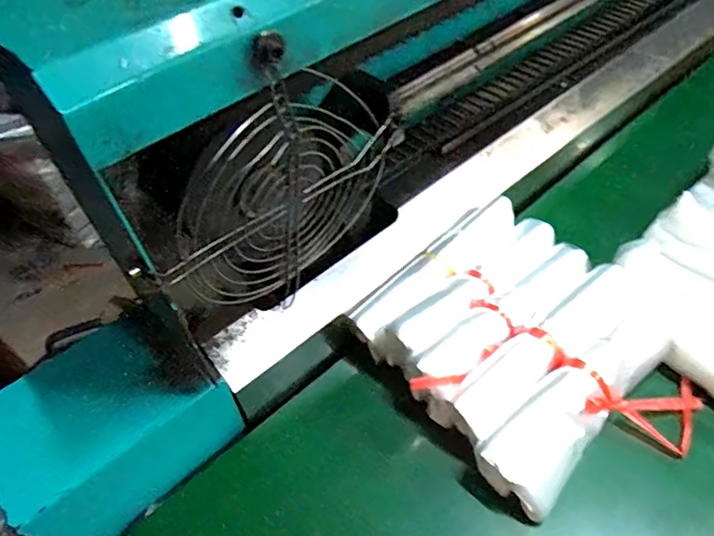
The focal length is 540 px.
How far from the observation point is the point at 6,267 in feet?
4.307

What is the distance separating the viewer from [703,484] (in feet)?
1.333

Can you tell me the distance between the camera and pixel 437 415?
45.5 centimetres

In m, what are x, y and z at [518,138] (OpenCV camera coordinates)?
(0.178, -0.143, 0.596)

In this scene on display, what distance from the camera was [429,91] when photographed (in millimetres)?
441

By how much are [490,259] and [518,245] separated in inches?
1.42

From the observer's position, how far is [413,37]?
38.7 cm

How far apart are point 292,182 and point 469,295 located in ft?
0.691

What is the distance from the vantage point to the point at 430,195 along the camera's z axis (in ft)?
1.763

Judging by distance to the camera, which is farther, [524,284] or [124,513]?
[524,284]

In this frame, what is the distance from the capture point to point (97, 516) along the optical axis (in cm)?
40.8

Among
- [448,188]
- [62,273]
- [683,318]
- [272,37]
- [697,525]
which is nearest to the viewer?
[272,37]

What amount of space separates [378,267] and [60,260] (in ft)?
4.150

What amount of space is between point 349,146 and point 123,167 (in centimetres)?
16.1

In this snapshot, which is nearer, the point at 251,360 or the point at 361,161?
the point at 361,161

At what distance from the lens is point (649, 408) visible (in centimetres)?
44.0

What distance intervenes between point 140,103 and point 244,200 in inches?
3.24

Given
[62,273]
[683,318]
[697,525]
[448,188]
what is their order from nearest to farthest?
[697,525]
[683,318]
[448,188]
[62,273]

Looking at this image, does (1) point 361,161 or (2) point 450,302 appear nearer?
(1) point 361,161

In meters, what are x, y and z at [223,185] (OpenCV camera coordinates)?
(-0.075, -0.046, 0.306)

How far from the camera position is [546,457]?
40.6 centimetres

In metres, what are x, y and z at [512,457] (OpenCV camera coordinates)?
(0.120, 0.146, 0.405)

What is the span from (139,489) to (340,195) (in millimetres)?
284
